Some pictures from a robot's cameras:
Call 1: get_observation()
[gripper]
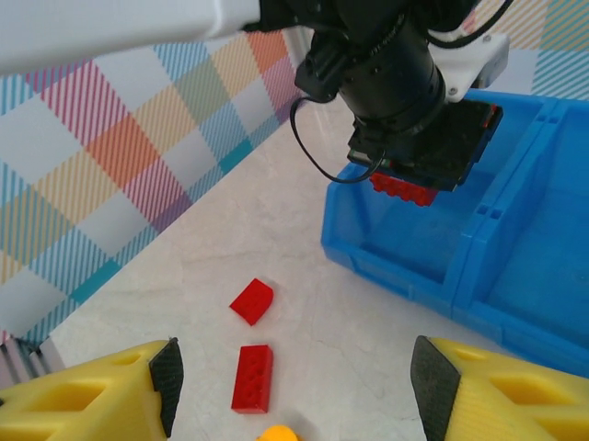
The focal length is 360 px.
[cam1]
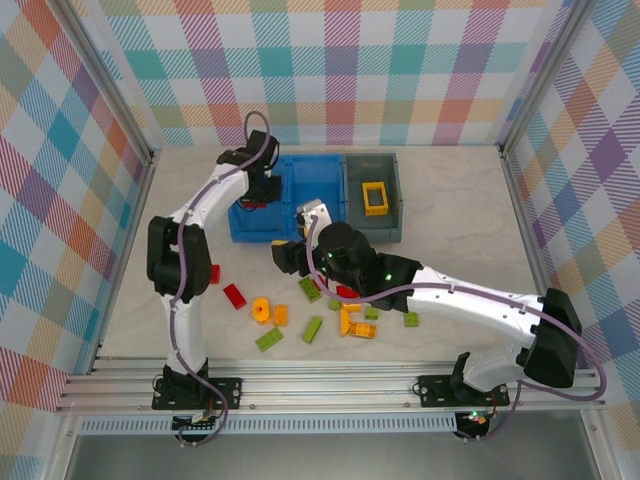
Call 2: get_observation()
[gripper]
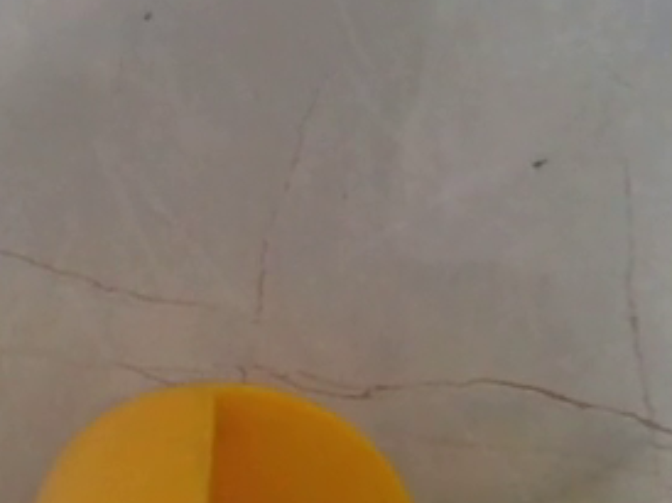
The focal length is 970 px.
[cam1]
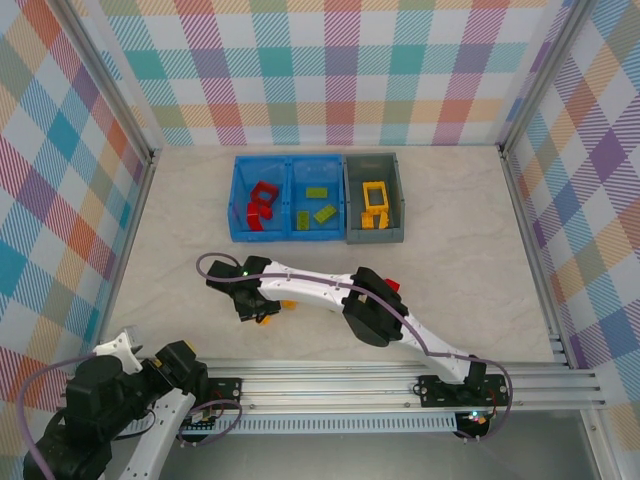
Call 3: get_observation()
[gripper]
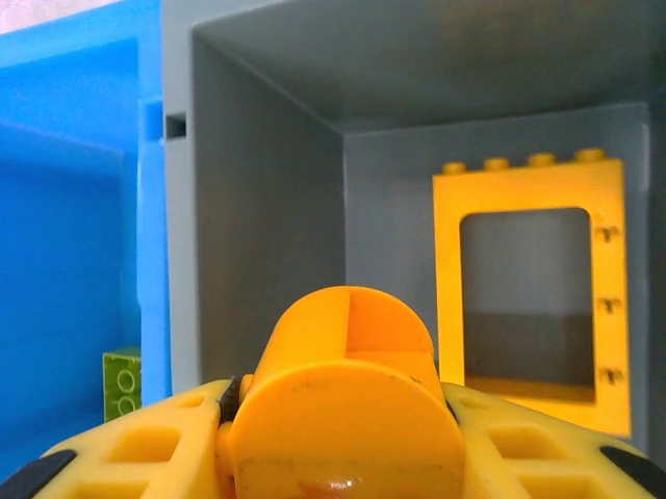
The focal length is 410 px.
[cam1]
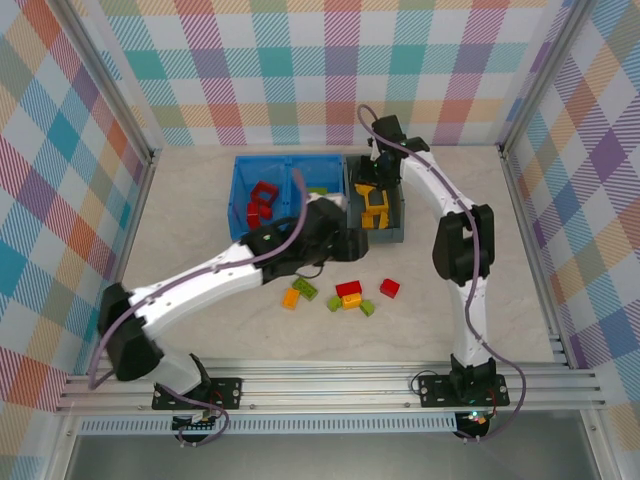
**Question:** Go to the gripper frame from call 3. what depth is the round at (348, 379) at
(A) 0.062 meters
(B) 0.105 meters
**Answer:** A

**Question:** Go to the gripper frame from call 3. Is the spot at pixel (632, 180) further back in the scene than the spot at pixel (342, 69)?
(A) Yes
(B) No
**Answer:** A

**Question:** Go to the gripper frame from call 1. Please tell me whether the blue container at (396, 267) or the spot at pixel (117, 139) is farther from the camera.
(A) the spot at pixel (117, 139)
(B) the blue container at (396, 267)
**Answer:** A

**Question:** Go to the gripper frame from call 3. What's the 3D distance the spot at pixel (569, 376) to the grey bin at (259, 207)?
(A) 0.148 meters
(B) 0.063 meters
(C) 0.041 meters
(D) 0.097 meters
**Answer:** A

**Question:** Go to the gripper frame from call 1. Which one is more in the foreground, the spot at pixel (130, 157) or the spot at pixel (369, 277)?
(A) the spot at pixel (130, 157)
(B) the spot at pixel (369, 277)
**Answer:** B

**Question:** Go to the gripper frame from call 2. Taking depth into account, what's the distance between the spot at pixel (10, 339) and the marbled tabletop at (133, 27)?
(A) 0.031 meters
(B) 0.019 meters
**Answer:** A

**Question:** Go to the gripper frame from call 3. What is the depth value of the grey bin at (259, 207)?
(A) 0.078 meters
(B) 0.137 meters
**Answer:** B

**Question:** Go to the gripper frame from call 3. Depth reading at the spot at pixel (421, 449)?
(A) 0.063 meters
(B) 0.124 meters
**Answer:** A

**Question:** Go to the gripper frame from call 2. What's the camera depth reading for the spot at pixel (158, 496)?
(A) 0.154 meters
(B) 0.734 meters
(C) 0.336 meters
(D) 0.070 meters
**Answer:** D

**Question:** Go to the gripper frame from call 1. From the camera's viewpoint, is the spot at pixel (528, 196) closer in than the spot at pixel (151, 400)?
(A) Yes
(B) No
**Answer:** B

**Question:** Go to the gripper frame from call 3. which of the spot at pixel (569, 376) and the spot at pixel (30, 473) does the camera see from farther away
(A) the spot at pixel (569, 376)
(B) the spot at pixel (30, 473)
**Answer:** A

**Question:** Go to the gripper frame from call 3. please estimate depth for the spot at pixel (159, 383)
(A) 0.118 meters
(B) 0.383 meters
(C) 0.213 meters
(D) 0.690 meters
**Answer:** A

